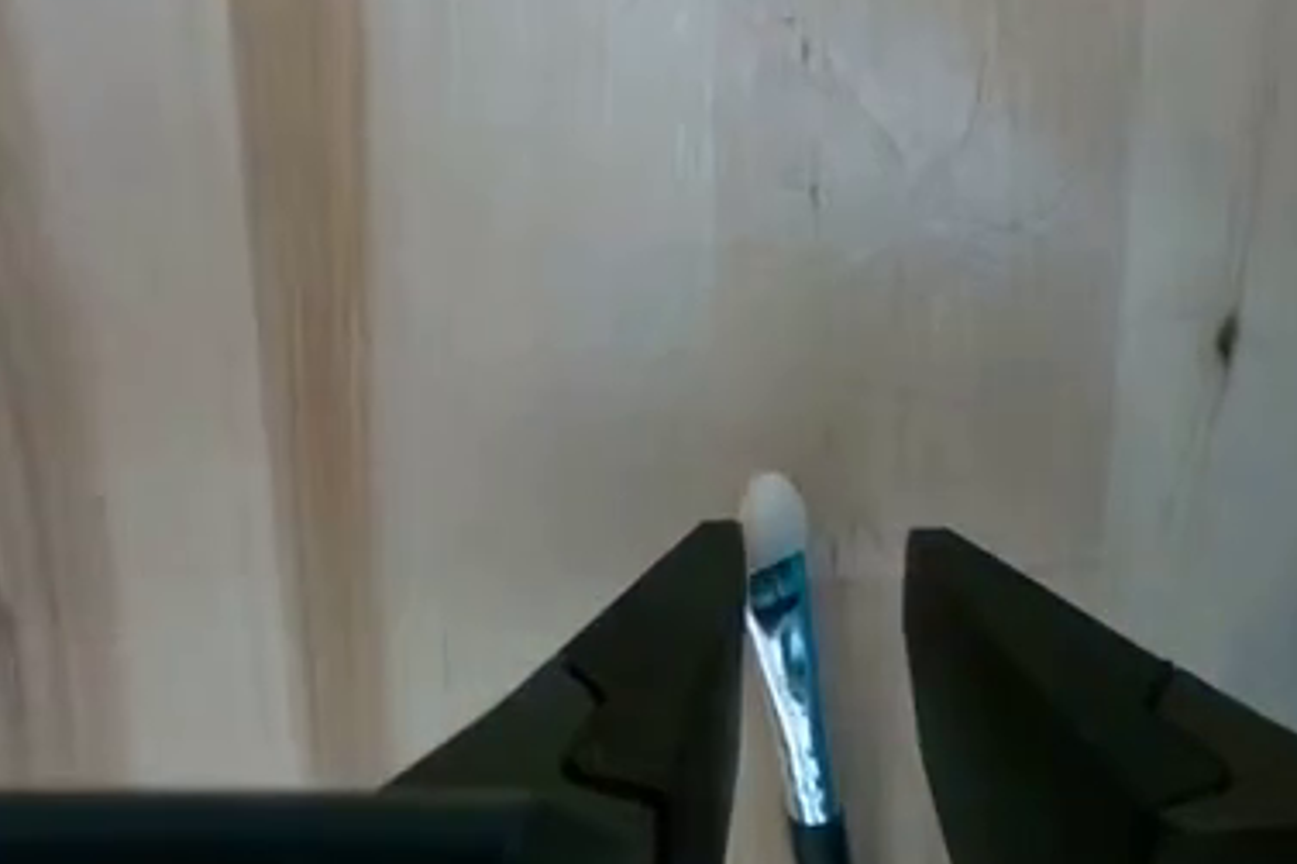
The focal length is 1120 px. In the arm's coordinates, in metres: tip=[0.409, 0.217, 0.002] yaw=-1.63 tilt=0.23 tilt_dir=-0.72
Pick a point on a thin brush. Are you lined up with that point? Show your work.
Thin brush: at (792, 683)
Going straight down, the gripper lands at: (813, 541)
Offset right in the picture: about -0.002 m
Offset up in the picture: about -0.016 m
Picture right, in the arm's axes = (cos(yaw), sin(yaw)) = (cos(-1.63), sin(-1.63)) = (-0.059, -0.998)
Picture up, in the arm's axes = (-sin(yaw), cos(yaw)) = (0.998, -0.059)
Move = offset right * picture right + offset up * picture up = -0.002 * (-0.059, -0.998) + (-0.016) * (0.998, -0.059) = (-0.016, 0.003) m
Target = tip + move = (0.409, 0.217) + (-0.016, 0.003) = (0.393, 0.220) m
Distance to move = sqrt((-0.016)^2 + 0.003^2) = 0.016 m
Lined up (within 0.02 m)? 0.016 < 0.02, so yes
